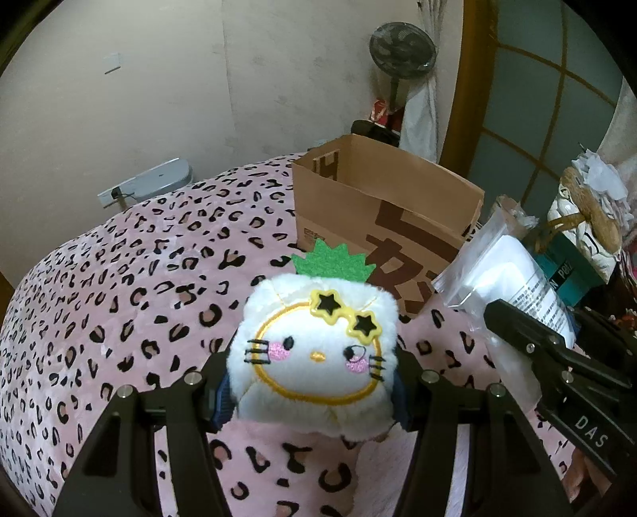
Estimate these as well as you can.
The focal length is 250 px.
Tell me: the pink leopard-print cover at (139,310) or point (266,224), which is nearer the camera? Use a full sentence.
In this photo, of the pink leopard-print cover at (139,310) and point (266,224), the one closer to the camera is the pink leopard-print cover at (139,310).
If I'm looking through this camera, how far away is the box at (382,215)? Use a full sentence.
From the lens, the box at (382,215) is about 25.6 centimeters away.
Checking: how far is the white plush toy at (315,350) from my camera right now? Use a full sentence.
The white plush toy at (315,350) lies at roughly 8.0 centimeters from the camera.
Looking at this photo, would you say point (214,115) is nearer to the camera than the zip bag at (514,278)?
nope
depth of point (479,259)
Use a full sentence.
Seen from the camera, point (479,259) lies at a depth of 12.0 centimeters.
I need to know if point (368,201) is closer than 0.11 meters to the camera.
nope
